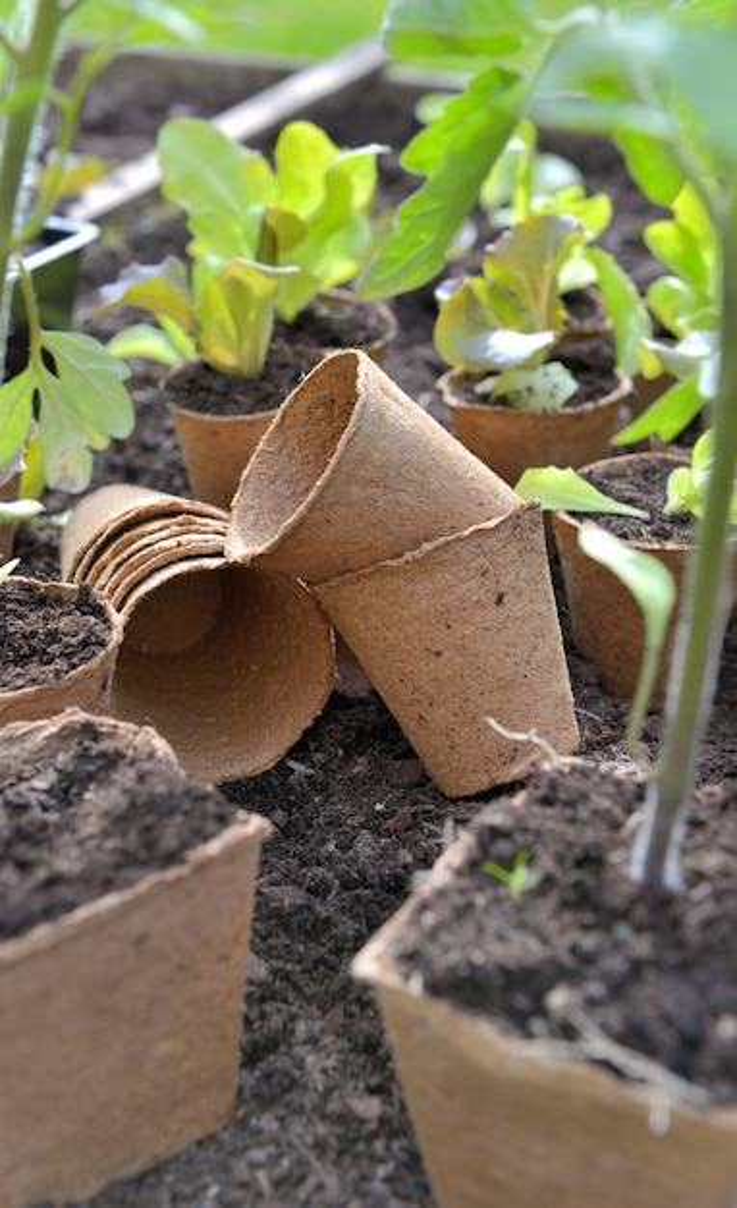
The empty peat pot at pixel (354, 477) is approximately 7.1cm in width.
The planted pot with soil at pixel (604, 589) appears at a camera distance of 73.2cm.
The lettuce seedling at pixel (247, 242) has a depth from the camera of 82.4cm.
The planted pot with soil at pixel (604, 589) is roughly 8.1cm across.
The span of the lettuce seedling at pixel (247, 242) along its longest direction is 12.1cm.
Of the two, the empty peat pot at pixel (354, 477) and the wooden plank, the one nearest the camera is the empty peat pot.
